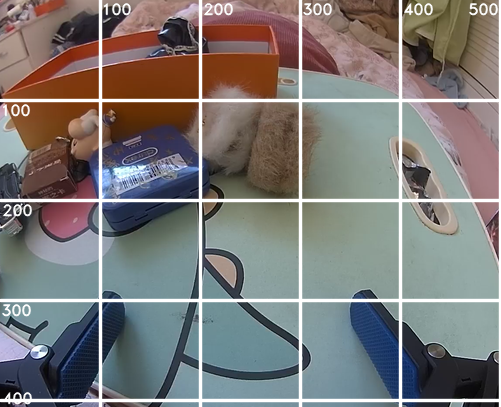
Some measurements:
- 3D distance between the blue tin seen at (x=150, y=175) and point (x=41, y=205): 91mm
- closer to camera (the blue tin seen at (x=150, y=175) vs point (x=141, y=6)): the blue tin seen at (x=150, y=175)
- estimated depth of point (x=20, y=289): 107mm
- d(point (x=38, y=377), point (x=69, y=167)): 146mm
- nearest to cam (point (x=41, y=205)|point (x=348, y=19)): point (x=41, y=205)
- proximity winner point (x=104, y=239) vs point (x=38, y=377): point (x=38, y=377)
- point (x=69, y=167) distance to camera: 152mm
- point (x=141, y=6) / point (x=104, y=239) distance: 1249mm
